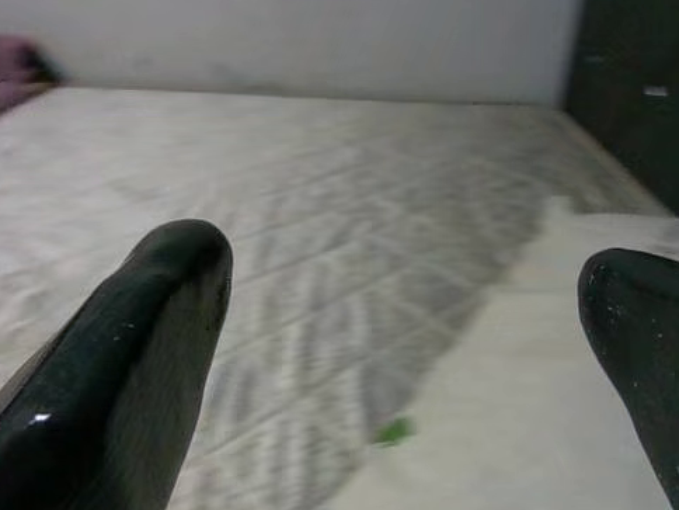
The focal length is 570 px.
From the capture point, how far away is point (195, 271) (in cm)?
8.6

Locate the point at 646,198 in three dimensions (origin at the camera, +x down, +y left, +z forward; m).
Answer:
(-0.095, -0.520, 0.935)

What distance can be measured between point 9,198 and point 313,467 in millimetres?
685

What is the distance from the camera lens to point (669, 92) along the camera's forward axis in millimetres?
886

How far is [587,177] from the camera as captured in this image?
40.13 inches

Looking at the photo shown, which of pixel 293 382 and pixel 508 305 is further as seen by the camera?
pixel 293 382

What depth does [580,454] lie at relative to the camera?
0.32m

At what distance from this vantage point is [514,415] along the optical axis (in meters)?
0.36

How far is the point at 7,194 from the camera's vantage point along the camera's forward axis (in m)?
0.91

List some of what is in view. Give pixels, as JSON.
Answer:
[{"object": "pillow", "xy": [584, 425]}]

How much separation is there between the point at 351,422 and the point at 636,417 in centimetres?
47.2

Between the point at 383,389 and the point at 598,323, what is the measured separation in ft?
1.62

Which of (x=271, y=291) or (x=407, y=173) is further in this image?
(x=407, y=173)

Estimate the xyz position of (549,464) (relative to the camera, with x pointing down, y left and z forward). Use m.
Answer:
(0.117, -0.118, 0.319)

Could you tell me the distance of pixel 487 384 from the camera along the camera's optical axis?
39.1cm

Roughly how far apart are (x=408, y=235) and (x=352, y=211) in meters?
0.11

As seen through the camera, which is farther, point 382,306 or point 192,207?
point 192,207

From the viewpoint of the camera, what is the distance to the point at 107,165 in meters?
1.01
